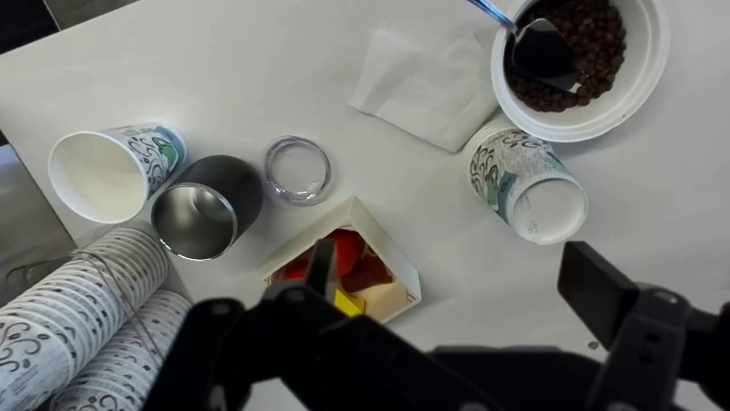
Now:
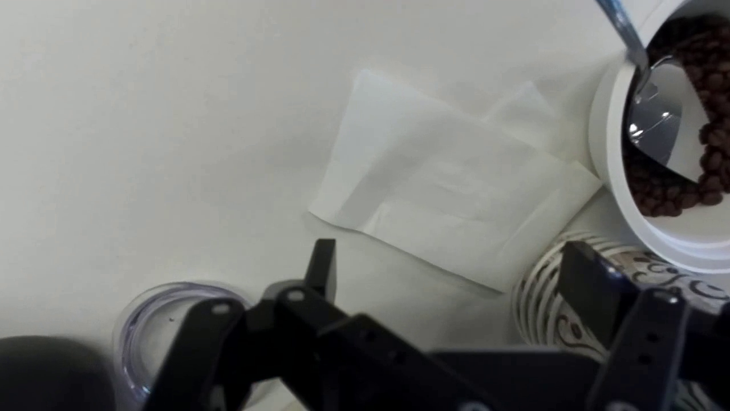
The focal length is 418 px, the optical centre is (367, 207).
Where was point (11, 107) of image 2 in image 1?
[218, 52]
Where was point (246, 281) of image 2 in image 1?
[318, 138]
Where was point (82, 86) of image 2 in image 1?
[246, 42]
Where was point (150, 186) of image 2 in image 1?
[275, 90]
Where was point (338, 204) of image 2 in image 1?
[362, 101]
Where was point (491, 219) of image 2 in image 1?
[446, 111]
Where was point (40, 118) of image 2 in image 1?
[229, 58]
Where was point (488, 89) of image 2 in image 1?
[445, 37]
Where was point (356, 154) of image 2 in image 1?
[372, 74]
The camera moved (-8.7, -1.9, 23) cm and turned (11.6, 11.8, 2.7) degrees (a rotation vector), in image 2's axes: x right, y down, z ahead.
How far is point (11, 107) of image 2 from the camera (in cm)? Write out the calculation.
Match in image 1: (218, 52)
Lens distortion: small
Corrected for the turn = (218, 52) rotated by (-11.6, -11.8, -2.7) degrees = (117, 142)
Parallax in x = 117 - 11 = 106 px
Pixels from centre = 117 - 367 = -250 px
Depth = (focal length · move right - pixels from centre · move ahead) / parallax = (418 · (-8.7) - (-250) · 23) / 106 = (-3636.6 - (-5750)) / 106 = 2113.4 / 106 = 19.9 cm
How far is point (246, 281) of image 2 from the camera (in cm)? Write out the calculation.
Match in image 1: (318, 138)
Lens distortion: small
Corrected for the turn = (318, 138) rotated by (-11.6, -11.8, -2.7) degrees = (227, 227)
Parallax in y = 227 - 281 = -54 px
Pixels from centre = 227 - 207 = 20 px
Depth = (focal length · move down - pixels from centre · move ahead) / parallax = (418 · (-1.9) - 20 · 23) / (-54) = (-794.2 - 460) / (-54) = -1254.2 / (-54) = 23.2 cm
